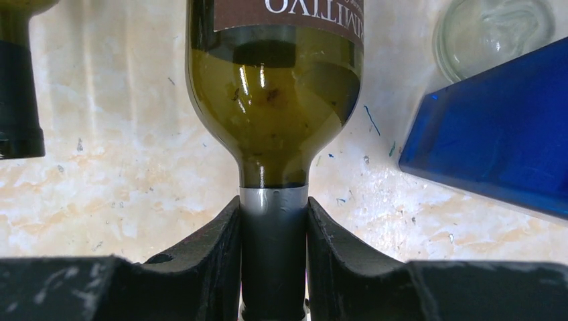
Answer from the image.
The scene depth at point 76,18 is 222 mm.
Point 264,200 is at a depth of 108 mm.
Point 231,105 appears at a camera distance of 97 mm.
Of point 461,83 and point 145,144, the one sitting further away is point 145,144.
Seen from the camera, point 546,118 lies at a depth of 94 mm.
In this image, the depth of point 49,87 is roughly 227 mm.
